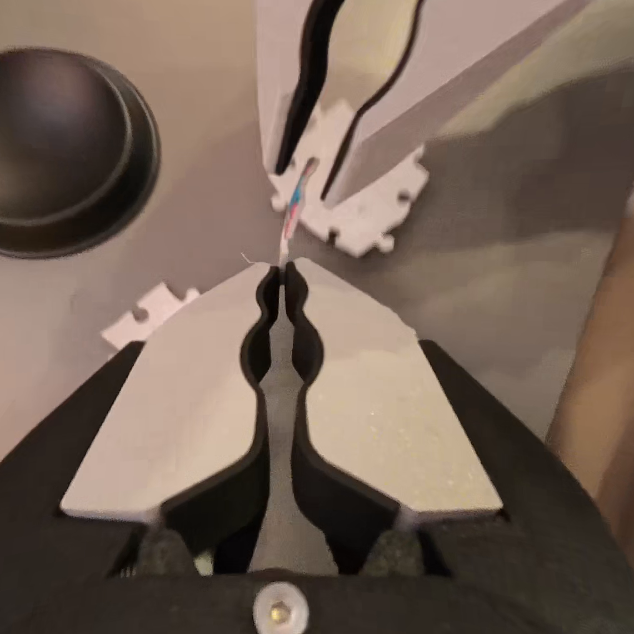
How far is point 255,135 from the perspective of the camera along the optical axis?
18.9cm

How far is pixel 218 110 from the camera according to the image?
0.616 ft

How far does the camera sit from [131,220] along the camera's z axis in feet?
0.56

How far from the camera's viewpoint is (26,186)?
15.5 centimetres

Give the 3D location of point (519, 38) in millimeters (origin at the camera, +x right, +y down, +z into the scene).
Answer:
(35, -50, 81)

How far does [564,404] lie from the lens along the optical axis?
0.671 feet

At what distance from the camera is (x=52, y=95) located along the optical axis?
0.529 ft

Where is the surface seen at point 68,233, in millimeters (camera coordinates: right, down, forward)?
(-95, -32, 160)

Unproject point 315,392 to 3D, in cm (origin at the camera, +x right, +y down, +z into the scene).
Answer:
(-0.1, 1.3, 8.2)

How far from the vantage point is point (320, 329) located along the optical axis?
3.83 inches

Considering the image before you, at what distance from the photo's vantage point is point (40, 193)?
155 mm

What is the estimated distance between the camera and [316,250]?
0.613ft
